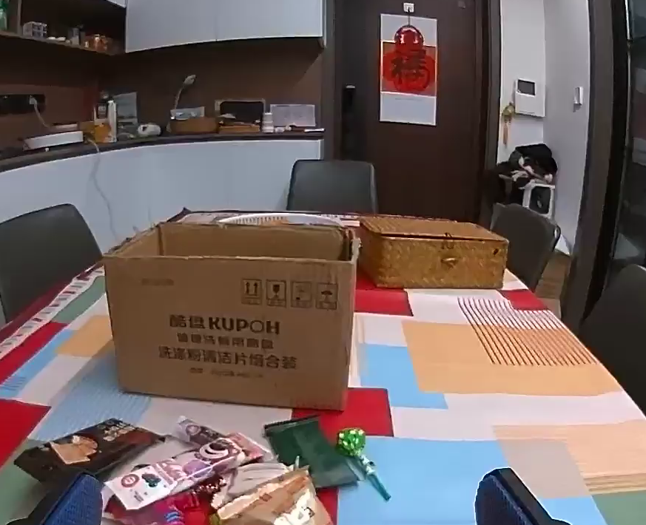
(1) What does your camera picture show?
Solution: It shows a cardboard box, a woven basket and a heap of small packets on a colourful table in a room with a kitchen counter.
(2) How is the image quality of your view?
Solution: Indoor lighting, slightly soft detail
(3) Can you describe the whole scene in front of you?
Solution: I see a dining table with a colourful patchwork-style tablecloth, holding an open cardboard box, a woven lidded basket and a pile of assorted packets. Dark chairs stand around the table. Behind it are a curved kitchen counter with items on it and a dark door with a red and white hanging decoration.
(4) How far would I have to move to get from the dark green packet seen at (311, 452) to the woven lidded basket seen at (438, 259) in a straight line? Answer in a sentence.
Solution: The estimated distance from the woven lidded basket seen at (438, 259) to the dark green packet seen at (311, 452) is 50cm.
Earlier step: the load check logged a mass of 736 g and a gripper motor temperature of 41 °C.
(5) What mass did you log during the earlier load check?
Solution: I logged a mass of 736 g.
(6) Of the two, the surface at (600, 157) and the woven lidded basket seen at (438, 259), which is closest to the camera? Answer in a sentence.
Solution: In the depth comparison of the surface at (600, 157) and the woven lidded basket seen at (438, 259), the closer one is the woven lidded basket seen at (438, 259).
